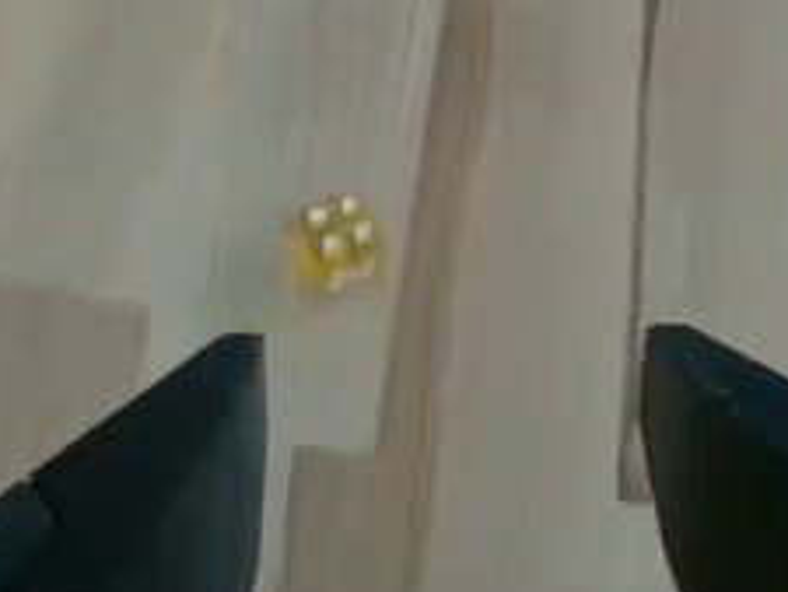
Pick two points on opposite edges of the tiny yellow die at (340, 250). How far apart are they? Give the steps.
True size ≈ 1.7 cm
Edges: (324, 200), (351, 283)
Apparent size = √((351 − 324)² + (283 − 200)²) = 87 px
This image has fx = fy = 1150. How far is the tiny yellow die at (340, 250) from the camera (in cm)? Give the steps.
Depth = focal length × true size / apparent size = 1150 × 1.7 / 87 = 22.5 cm
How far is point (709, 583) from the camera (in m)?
0.090
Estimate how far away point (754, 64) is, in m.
0.247
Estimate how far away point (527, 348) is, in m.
0.212
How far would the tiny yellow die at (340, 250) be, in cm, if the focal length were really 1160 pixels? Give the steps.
Depth = focal length × true size / apparent size = 1160 × 1.7 / 87 = 22.7 cm
